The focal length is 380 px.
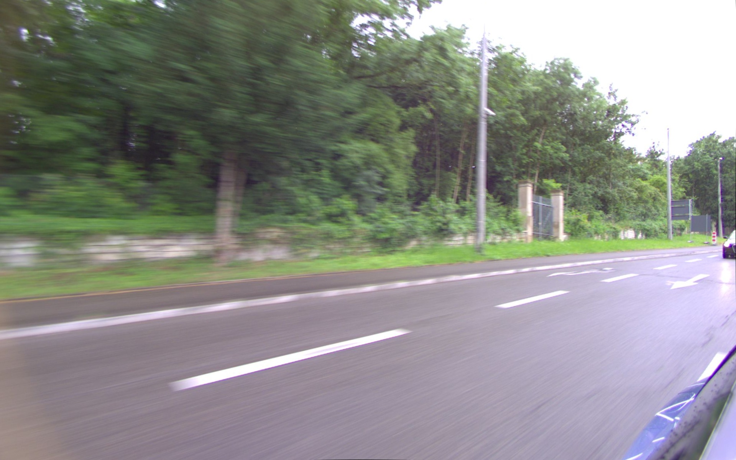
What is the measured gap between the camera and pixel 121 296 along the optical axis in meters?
7.53

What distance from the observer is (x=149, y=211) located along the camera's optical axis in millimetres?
11059

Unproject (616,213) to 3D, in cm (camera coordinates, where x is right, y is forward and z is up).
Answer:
(2480, 3715, 117)

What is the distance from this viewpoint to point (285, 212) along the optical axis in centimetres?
1333

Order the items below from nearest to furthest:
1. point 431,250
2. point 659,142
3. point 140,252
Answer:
1. point 140,252
2. point 431,250
3. point 659,142

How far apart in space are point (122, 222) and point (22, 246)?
1985 millimetres

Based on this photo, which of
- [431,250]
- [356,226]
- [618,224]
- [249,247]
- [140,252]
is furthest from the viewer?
[618,224]

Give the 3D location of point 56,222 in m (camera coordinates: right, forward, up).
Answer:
(-7.13, 8.84, 0.08)

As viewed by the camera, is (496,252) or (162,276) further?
(496,252)

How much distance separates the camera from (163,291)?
813cm

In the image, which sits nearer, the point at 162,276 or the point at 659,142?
the point at 162,276

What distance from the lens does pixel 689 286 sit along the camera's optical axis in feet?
32.8

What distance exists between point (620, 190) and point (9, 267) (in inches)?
1919

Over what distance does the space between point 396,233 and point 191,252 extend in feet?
26.0

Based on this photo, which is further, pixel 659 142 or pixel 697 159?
pixel 697 159

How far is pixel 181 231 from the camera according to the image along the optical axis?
1063cm

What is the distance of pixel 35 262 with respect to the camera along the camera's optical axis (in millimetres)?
8712

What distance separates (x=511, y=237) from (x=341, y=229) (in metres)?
12.4

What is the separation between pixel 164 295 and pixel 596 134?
42.5 meters

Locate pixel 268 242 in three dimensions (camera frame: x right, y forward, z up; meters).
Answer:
(-3.08, 12.35, -0.52)

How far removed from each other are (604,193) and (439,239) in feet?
98.2

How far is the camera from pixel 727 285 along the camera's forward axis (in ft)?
34.6

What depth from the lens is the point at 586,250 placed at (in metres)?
22.0
